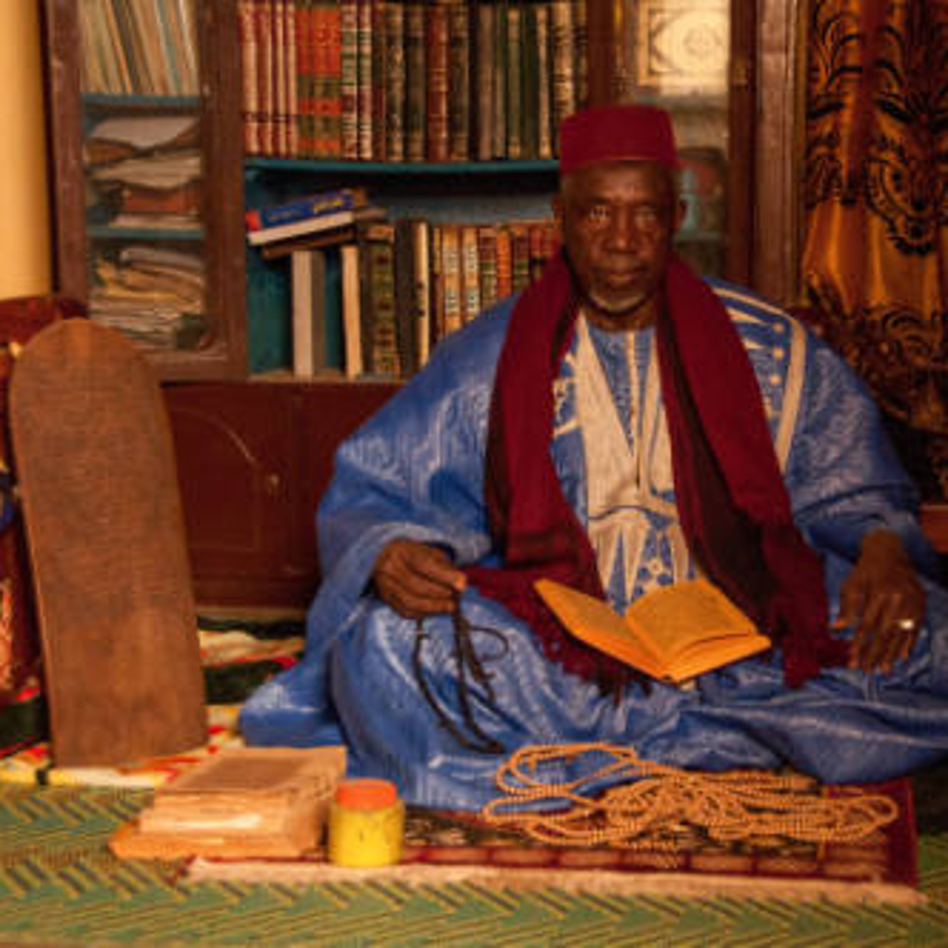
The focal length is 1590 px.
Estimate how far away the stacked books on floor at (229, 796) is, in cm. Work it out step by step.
Endpoints: (115, 833), (324, 830)
True span ~ 30.4 cm
Apparent span = sqrt((324 - 115)**2 + (833 - 830)**2) = 209 px
Distance from the camera = focal length * true span / apparent span = 1590 * 30.4 / 209 = 231.3 cm
